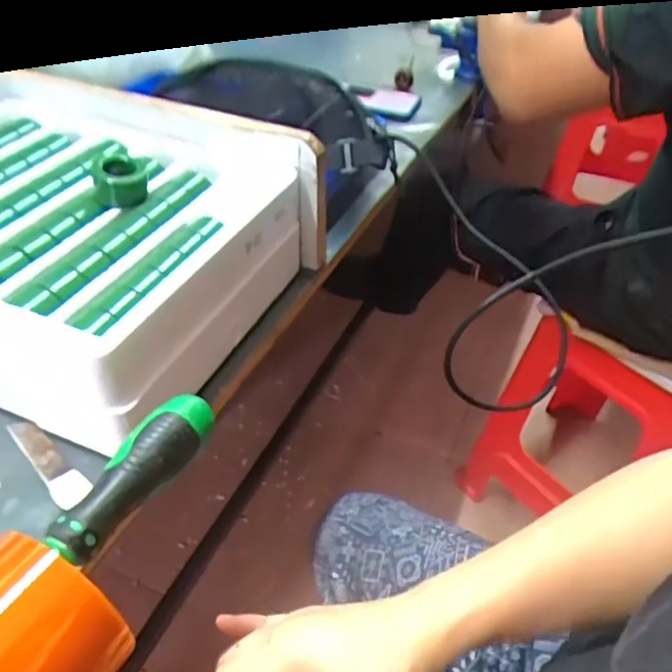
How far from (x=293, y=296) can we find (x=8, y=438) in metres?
0.246

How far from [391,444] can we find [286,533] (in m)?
0.315

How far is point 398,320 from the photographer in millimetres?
1335

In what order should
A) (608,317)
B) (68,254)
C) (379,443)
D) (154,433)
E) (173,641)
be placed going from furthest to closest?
(379,443), (173,641), (608,317), (68,254), (154,433)

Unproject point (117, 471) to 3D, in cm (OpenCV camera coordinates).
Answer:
(-10.6, 6.6, 30.7)

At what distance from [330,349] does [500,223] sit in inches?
25.91

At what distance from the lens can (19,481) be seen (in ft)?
1.332

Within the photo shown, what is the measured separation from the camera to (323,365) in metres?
1.434

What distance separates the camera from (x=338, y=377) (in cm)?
143.5

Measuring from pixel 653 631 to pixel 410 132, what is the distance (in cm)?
73.3

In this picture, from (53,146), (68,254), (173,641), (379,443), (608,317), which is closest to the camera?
(68,254)

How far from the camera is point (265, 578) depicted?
1.123 metres

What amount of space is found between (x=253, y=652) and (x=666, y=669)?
8.60 inches

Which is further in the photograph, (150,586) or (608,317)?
(150,586)

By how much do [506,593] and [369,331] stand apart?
1035 millimetres

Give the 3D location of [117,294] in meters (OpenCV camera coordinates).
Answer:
(-0.140, -0.026, 0.404)

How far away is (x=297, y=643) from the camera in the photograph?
0.356 m

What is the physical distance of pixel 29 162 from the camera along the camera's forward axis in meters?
0.543

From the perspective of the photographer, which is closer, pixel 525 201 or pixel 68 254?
pixel 68 254

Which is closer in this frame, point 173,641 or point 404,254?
point 173,641

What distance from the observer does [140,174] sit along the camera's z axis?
0.480 m

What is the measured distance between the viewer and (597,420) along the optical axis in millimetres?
1340

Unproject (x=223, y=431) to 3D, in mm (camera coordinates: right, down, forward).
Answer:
(-238, 201, 1330)
